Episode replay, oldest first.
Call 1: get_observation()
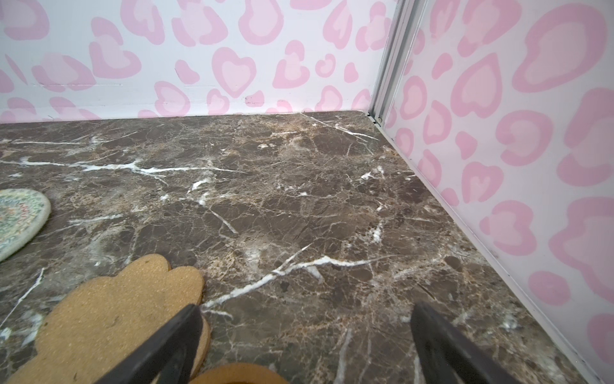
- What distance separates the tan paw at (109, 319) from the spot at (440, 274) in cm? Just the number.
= 27.9
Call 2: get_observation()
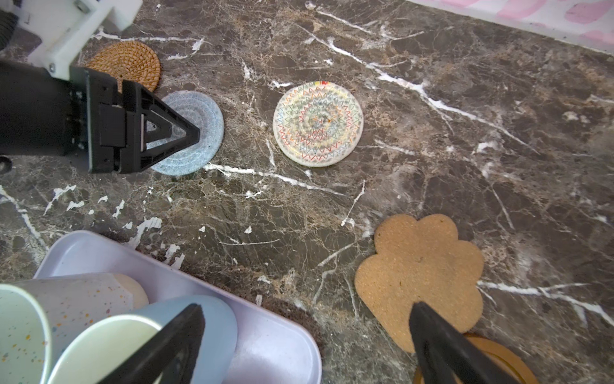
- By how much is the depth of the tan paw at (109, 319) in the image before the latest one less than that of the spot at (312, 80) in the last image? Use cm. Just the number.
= 11.9
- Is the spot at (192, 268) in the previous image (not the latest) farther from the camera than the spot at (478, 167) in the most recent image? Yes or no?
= no
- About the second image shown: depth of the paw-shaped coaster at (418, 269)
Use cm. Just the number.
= 21.5
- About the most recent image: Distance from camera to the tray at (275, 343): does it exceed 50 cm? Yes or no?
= no
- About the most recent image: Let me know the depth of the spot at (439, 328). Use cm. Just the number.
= 7.5
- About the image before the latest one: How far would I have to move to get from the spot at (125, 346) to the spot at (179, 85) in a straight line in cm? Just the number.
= 36.6
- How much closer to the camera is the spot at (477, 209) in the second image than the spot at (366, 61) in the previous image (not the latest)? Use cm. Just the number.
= 19.1
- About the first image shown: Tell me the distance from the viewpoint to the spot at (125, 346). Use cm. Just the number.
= 14.8
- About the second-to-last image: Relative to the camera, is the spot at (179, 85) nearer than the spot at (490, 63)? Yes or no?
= no
